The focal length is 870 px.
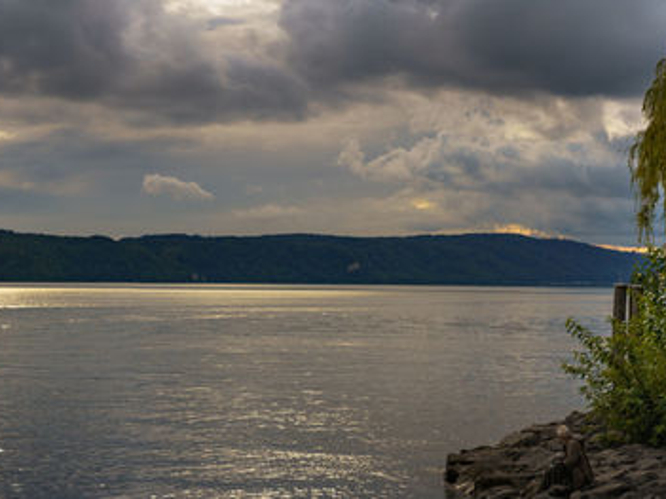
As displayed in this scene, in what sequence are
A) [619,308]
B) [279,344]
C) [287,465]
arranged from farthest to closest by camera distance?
[279,344] → [619,308] → [287,465]

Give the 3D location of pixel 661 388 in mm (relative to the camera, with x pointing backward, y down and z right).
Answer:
(-20613, 3207, 7575)

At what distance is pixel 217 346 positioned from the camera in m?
68.5

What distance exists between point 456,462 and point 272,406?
13478 millimetres

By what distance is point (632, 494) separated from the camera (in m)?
16.7

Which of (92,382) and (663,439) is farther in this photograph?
(92,382)

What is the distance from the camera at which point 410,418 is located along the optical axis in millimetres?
32492

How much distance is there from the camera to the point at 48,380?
144ft

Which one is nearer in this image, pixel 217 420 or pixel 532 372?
pixel 217 420

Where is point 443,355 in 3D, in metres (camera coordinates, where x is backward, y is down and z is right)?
(-61.97, 7.50, 7.72)

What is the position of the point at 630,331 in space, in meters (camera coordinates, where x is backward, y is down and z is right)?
(-22.46, 2.06, 7.50)

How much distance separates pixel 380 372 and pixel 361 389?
817 centimetres

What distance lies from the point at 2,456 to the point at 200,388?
17.3 meters

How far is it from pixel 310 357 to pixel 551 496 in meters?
41.5

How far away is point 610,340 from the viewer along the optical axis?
73.4ft

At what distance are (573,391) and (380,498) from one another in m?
23.2

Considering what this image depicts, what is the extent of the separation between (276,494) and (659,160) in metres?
18.2

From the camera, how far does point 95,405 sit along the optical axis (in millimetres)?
34890

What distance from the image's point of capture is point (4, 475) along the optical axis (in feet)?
71.6

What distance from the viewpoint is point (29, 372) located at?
47689 mm

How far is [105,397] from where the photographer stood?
123ft

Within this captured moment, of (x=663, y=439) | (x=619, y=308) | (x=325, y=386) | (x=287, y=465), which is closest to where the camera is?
(x=663, y=439)

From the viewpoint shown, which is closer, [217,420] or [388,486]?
[388,486]
